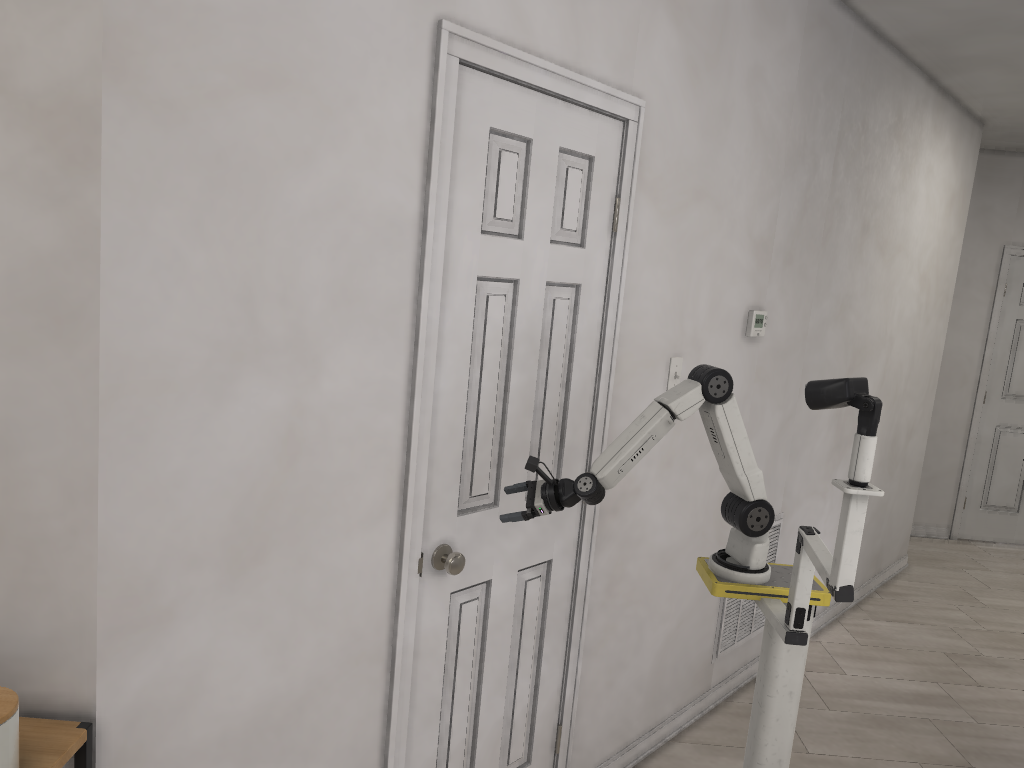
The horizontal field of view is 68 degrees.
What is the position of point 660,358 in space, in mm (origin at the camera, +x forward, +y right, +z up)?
(2319, 456, 78)

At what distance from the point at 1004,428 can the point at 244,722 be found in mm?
5653

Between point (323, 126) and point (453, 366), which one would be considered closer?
point (323, 126)

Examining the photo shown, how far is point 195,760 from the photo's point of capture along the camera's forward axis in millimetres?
1396

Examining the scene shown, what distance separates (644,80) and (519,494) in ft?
3.779

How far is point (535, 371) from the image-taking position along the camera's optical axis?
1907mm

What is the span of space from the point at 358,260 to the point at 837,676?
2998mm

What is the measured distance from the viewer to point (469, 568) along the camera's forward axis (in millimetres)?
1854

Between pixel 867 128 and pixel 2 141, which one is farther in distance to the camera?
pixel 867 128

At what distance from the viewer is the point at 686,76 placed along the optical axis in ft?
7.096

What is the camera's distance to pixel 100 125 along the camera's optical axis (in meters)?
1.106

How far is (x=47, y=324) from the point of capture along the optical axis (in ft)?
3.775

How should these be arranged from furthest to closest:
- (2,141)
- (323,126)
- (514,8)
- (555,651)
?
(555,651)
(514,8)
(323,126)
(2,141)

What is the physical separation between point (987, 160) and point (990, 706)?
3.645 metres

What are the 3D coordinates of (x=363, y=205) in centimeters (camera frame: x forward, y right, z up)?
(145.4, -28.6, 34.4)

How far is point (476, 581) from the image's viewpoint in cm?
188.1

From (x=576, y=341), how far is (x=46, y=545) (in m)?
1.272

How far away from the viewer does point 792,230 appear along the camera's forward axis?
2.835 meters

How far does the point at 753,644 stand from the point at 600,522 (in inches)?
57.62

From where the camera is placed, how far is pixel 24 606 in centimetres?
122.0

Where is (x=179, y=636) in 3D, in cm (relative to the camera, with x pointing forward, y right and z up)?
(133.1, -58.6, -44.5)

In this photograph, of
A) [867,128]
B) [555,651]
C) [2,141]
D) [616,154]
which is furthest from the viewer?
[867,128]

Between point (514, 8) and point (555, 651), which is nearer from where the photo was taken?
point (514, 8)
